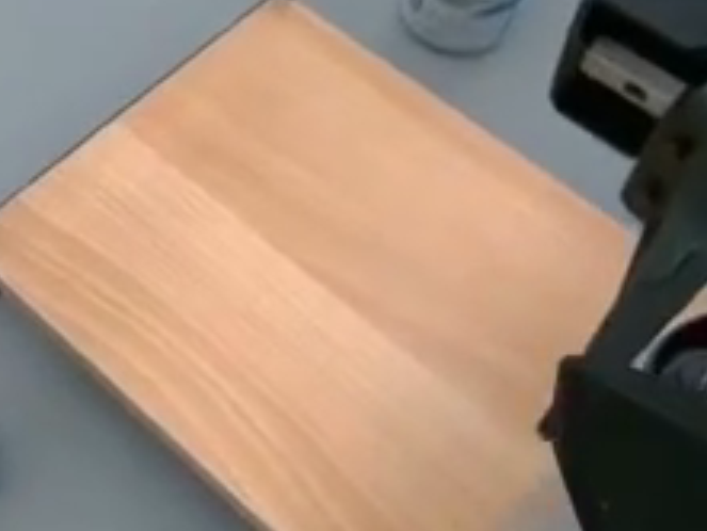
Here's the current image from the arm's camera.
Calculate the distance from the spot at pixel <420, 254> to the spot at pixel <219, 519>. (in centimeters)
12.8 centimeters.
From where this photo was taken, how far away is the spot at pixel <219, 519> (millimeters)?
389 millimeters.
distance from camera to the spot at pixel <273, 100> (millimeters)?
445 millimeters.
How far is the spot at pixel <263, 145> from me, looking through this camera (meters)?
0.432 meters.
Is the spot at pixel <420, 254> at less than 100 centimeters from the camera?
Yes.
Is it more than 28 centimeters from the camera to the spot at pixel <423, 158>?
Yes.
